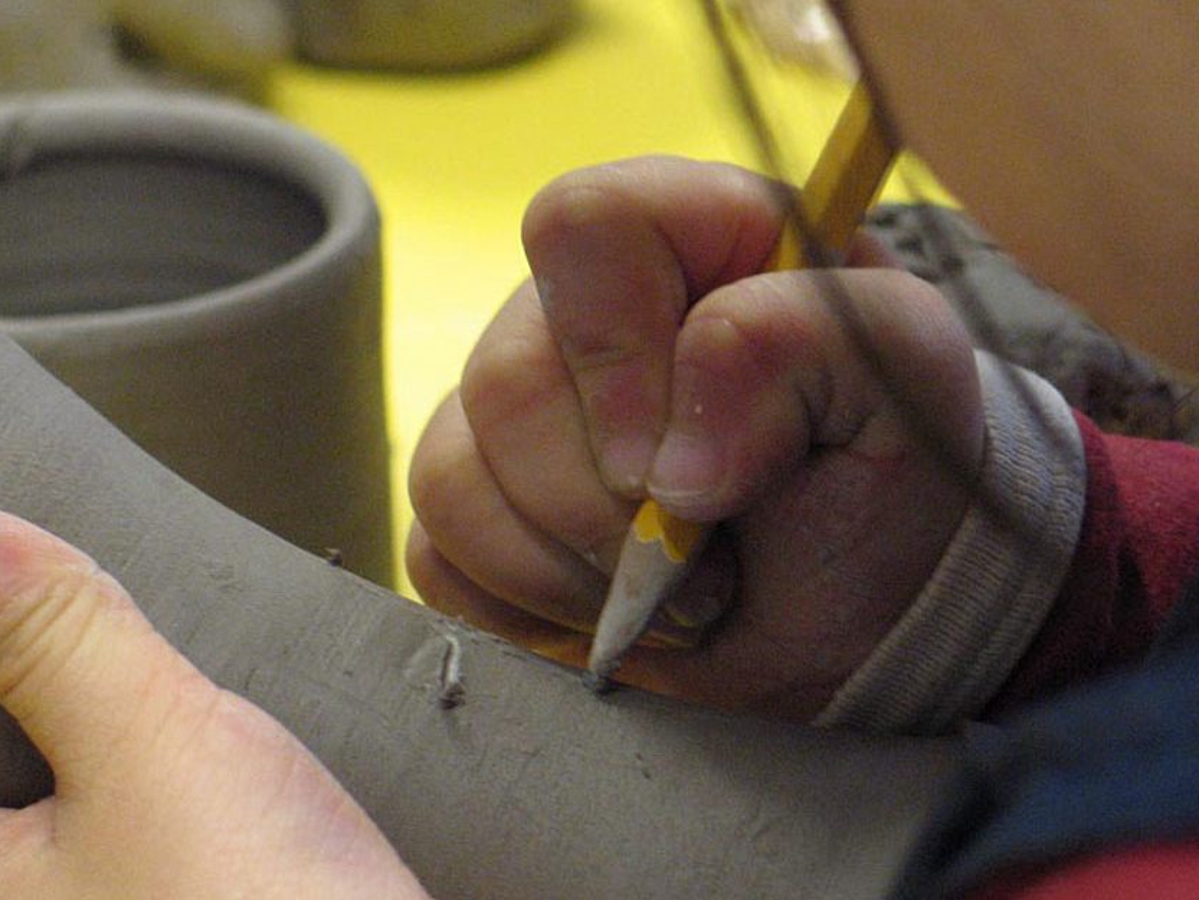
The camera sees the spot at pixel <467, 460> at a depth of 15.1 in.
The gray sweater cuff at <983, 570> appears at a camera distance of 14.2 in.
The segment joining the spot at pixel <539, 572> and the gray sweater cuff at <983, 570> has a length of 2.6 in.
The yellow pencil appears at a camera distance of 13.8 in.
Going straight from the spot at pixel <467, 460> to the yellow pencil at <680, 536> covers 1.8 in.
